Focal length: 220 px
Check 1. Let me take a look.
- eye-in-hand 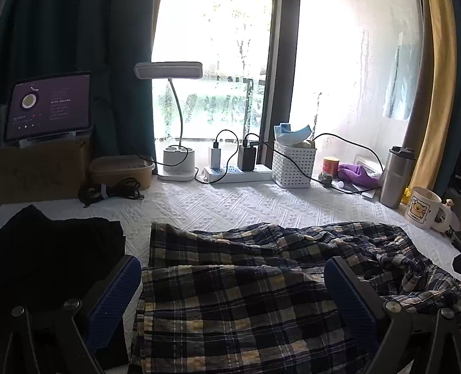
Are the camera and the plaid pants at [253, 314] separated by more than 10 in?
no

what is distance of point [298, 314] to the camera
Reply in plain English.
It's about 7.8 in away.

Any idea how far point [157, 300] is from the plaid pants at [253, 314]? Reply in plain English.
Close to 4.2 in.

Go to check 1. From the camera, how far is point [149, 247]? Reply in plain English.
I'd estimate 12.8 in.

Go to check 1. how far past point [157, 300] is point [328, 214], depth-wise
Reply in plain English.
Something like 10.0 in.

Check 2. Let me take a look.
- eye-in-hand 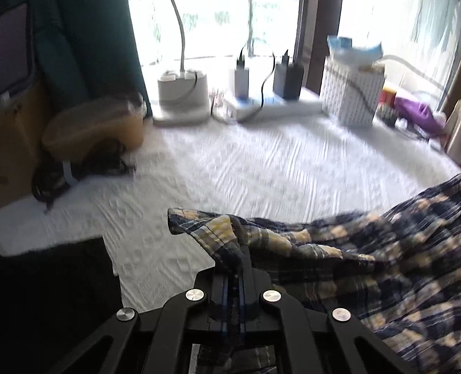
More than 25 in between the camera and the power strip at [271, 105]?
no

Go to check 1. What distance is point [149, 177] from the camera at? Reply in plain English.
Somewhere near 20.2 in.

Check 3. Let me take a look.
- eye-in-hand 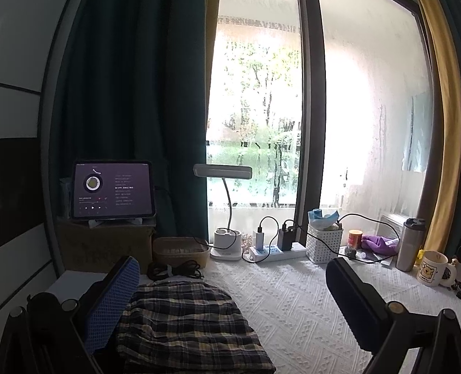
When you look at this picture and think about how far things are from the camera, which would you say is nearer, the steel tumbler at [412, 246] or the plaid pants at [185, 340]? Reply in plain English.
the plaid pants

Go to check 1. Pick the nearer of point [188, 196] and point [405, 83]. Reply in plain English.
Point [188, 196] is in front.

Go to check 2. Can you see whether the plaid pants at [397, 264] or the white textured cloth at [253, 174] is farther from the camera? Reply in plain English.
I'd go with the white textured cloth.

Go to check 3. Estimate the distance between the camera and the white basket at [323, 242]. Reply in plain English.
About 25.1 in.

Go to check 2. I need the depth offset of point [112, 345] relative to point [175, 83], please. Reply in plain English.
Close to -11.7 in.

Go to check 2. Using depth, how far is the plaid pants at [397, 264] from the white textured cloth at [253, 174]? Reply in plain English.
It's about 7.6 in.

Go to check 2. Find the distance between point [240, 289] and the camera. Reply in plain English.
I'd say 3.3 in.

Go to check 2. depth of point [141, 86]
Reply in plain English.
I'd say 12.8 in.

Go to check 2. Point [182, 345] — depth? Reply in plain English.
About 2.1 in.

